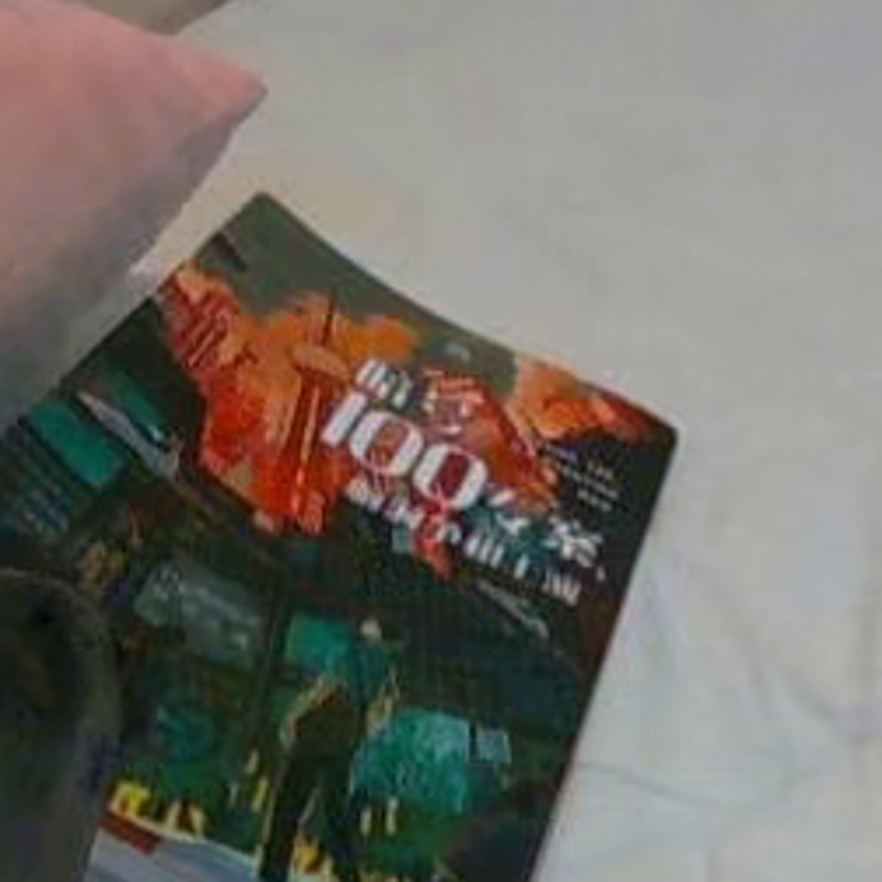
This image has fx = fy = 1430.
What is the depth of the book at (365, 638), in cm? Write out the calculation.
True size: about 14.4 cm
Edges: (4, 435), (568, 753)
Size in the image = sqrt((568 - 4)^2 + (753 - 435)^2) = 647 px
Distance = focal length * true size / size in the image = 1430 * 14.4 / 647 = 31.8 cm
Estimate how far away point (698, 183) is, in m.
0.61
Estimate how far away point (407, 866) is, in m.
0.29
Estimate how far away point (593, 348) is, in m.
0.49
